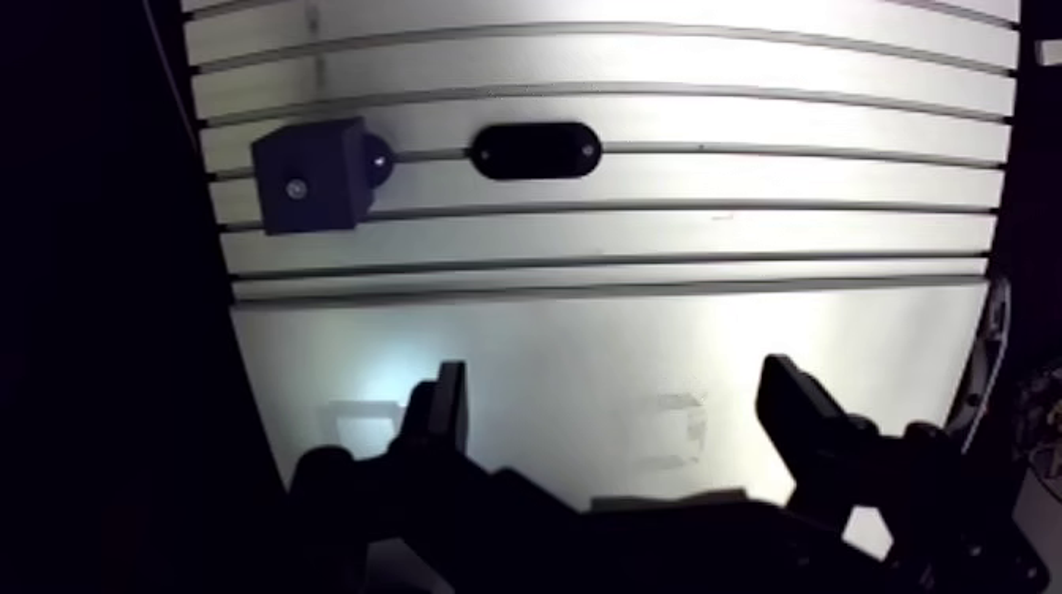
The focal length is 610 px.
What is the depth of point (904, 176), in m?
0.480
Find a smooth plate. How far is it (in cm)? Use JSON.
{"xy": [632, 348], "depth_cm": 55.2}
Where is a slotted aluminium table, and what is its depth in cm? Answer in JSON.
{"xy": [760, 172], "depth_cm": 48.7}
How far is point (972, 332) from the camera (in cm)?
53.4
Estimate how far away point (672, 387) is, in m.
0.569
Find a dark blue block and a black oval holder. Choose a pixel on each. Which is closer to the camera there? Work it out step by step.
Dark blue block: at (312, 172), depth ≈ 42.5 cm
Black oval holder: at (538, 149), depth ≈ 47.0 cm
Comparison: 42.5 < 47.0
Closer: dark blue block
